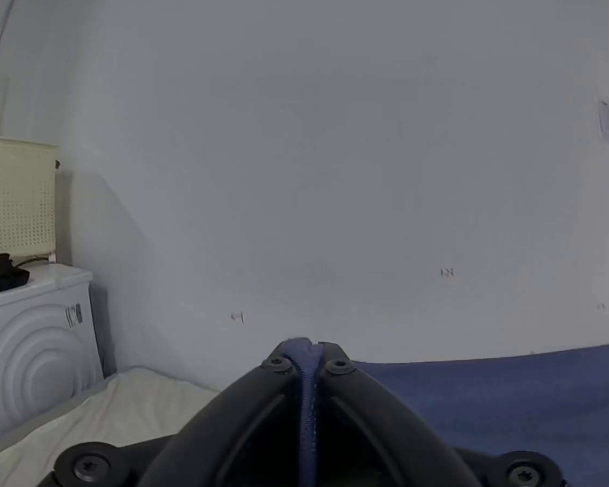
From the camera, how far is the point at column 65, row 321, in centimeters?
87.9 cm.

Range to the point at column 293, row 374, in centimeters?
9.2 cm.

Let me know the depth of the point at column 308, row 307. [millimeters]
943 mm.

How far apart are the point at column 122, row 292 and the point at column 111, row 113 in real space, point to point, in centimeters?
73.9 cm.

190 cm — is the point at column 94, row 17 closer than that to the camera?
Yep.

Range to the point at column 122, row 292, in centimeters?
112.2 cm.

